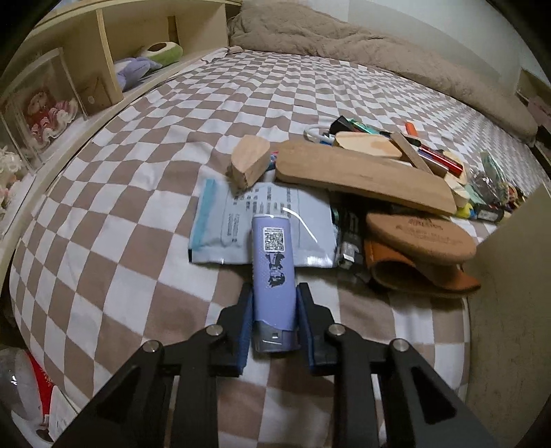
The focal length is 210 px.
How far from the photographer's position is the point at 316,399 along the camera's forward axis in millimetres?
89

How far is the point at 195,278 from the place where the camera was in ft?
0.413

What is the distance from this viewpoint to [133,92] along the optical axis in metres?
0.315

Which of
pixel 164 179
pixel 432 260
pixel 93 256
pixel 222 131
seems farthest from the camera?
pixel 222 131

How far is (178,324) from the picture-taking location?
108 millimetres

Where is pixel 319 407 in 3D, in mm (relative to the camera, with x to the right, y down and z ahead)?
(26, 95, 86)

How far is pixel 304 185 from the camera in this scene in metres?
0.154

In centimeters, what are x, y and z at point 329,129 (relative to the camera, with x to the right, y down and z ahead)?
(7.5, -14.2, 25.0)

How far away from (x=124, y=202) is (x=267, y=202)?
0.135 m

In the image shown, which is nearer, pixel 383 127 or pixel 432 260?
pixel 432 260

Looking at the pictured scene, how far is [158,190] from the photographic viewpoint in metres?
0.168

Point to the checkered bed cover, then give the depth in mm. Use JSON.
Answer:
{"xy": [131, 213], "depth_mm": 152}

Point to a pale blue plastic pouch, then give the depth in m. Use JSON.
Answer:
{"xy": [237, 224], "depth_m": 0.136}

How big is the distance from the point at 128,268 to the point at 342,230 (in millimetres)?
156

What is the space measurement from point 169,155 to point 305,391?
0.239 meters

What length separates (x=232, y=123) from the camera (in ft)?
0.813

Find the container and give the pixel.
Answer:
(510,299)

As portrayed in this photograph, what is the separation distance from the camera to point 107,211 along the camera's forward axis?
0.498 ft

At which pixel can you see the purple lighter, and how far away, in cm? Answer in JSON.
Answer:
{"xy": [274, 272], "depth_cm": 11.2}

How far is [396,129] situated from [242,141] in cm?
29.7

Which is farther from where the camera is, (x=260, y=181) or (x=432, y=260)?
(x=260, y=181)

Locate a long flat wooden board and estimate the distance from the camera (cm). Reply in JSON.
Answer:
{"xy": [364, 176], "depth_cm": 14.7}
